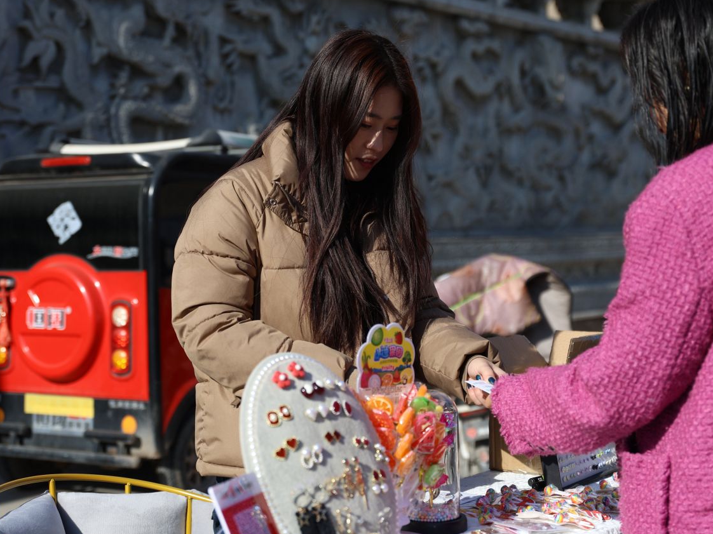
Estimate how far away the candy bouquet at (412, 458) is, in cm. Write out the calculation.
Edge pixels: (406, 385), (406, 525)
Real size ≈ 28.4 cm
Size in pixels = 525 - 385 = 140 px
Focal length ≈ 1040 px
Depth = focal length * real size / size in pixels = 1040 * 28.4 / 140 = 211.0 cm
